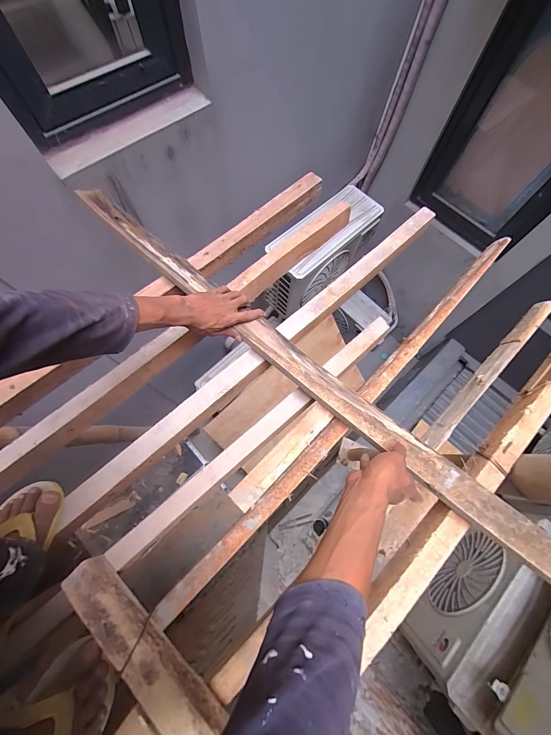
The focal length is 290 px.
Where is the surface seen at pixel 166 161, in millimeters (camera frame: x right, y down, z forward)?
(-339, -645, 897)

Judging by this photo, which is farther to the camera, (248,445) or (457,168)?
(457,168)

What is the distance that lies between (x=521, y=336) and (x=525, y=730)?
111.0cm

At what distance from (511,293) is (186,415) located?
204.4 centimetres

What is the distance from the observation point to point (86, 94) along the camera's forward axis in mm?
745

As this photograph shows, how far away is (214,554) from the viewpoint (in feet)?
1.444

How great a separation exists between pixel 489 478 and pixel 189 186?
1.214m

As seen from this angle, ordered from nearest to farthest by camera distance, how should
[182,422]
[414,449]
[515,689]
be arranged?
[414,449] < [182,422] < [515,689]

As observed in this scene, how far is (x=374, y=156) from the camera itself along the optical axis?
170.1cm

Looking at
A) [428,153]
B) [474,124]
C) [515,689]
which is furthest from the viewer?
[428,153]

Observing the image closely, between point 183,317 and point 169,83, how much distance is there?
2.765 feet

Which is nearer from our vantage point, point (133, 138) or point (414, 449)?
point (414, 449)

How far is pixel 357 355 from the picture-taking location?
0.584 metres

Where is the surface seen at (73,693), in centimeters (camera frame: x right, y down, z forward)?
(-23.7, 38.3, 36.4)

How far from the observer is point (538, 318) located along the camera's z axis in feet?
2.168

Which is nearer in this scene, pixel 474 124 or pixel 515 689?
pixel 515 689

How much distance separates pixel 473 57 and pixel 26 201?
1832mm

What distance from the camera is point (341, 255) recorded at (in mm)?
1430

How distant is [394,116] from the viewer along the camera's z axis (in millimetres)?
1505

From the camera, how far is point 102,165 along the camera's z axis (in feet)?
2.825

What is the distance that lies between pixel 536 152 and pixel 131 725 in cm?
249.2

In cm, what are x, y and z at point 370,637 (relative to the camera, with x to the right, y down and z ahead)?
(13.2, 37.2, 41.3)

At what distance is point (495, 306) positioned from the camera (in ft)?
5.943
